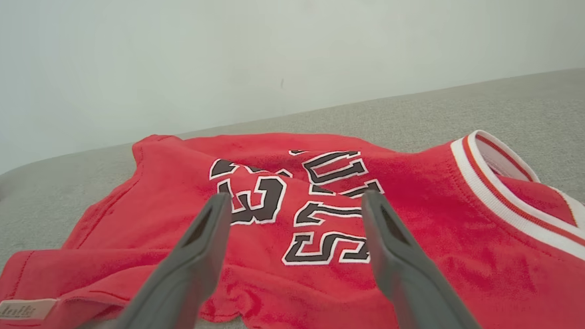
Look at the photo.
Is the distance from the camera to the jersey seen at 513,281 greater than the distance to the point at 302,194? No
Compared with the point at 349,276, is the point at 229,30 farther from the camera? Yes
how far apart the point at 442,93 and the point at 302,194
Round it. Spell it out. Eleven inches
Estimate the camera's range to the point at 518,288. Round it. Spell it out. Six inches
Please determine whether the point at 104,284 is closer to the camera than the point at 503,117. Yes
